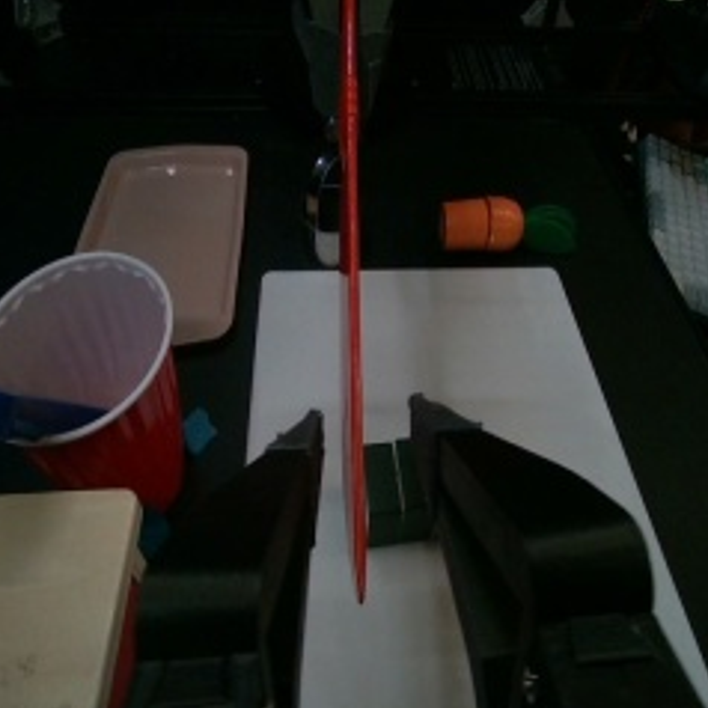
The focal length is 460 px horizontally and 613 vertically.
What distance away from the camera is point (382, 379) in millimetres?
388

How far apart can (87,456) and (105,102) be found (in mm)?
505

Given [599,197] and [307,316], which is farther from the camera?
[599,197]

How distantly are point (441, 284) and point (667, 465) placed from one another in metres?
0.218

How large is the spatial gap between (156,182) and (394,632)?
1.429 feet

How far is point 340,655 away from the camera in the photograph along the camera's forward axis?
280 millimetres

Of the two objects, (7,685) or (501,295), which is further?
(501,295)

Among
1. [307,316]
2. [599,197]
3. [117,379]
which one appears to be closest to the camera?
[117,379]

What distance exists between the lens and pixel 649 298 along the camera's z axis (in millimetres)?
445

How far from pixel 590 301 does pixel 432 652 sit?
0.300m

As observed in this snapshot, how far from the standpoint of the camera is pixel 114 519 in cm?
18.9

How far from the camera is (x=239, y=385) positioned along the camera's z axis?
0.373 m

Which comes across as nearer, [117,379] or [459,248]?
[117,379]

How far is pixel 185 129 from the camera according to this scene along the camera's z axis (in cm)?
58.3

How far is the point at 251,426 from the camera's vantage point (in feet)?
1.152

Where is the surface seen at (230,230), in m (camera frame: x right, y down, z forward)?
(-0.127, -0.095, 0.472)

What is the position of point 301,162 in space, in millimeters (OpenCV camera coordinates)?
(-62, -172, 548)

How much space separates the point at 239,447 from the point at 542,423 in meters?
0.236

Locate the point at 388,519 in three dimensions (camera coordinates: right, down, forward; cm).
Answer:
(2.3, 8.2, 30.3)

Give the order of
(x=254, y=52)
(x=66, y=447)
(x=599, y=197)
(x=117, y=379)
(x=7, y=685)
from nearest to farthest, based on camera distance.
(x=7, y=685) < (x=66, y=447) < (x=117, y=379) < (x=599, y=197) < (x=254, y=52)

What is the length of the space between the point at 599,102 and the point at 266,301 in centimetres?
50.8

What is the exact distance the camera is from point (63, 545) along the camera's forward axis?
0.182m

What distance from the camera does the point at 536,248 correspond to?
18.59 inches
